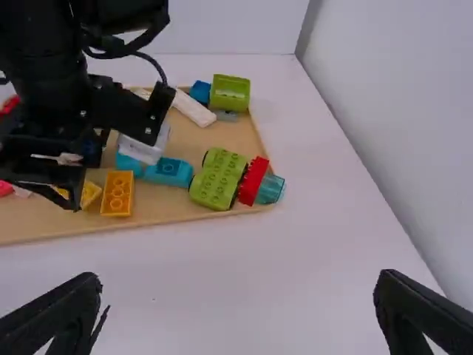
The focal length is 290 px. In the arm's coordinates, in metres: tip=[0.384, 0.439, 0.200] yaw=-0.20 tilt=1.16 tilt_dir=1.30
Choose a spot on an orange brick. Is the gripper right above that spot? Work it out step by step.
Orange brick: at (117, 194)
Going straight down, the gripper lands: below the image
Gap right in the image ~ -0.120 m
Gap up in the image ~ 0.185 m
Image right, in the arm's axes = (cos(yaw), sin(yaw)) = (cos(-0.20), sin(-0.20)) = (0.980, -0.199)
Image up, in the arm's axes = (-sin(yaw), cos(yaw)) = (0.199, 0.980)
Move = gap right * image right + gap up * image up = -0.120 * (0.980, -0.199) + 0.185 * (0.199, 0.980) = (-0.081, 0.205) m
Goal = tip + move = (0.384, 0.439) + (-0.081, 0.205) = (0.303, 0.644) m
Distance to move = sqrt((-0.081)**2 + 0.205**2) = 0.220 m
Lined up (within 0.02 m)? 0.220 >= 0.02, so no
